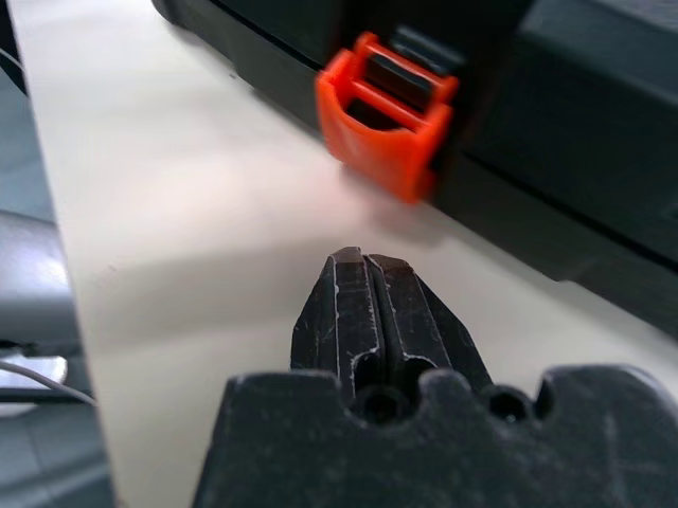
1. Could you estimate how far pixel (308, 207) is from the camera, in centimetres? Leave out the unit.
12.2
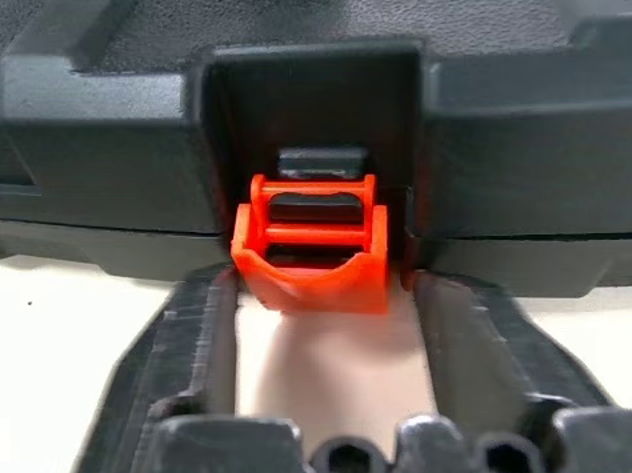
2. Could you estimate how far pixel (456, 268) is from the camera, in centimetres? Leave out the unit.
10.3
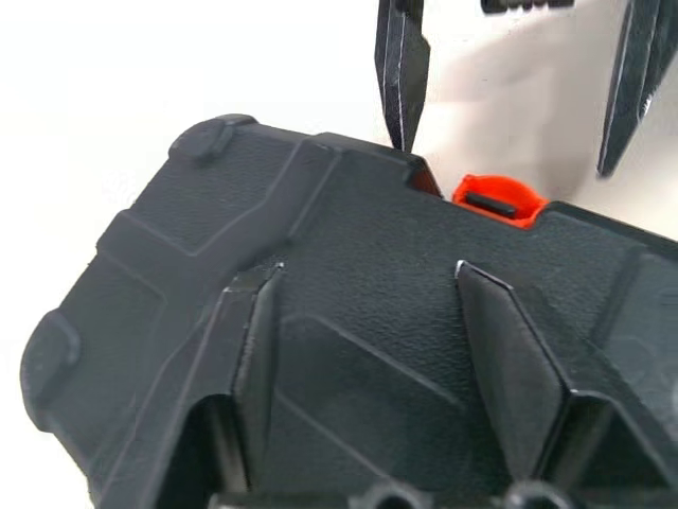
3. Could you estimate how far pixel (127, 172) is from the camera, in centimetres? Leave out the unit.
22.8
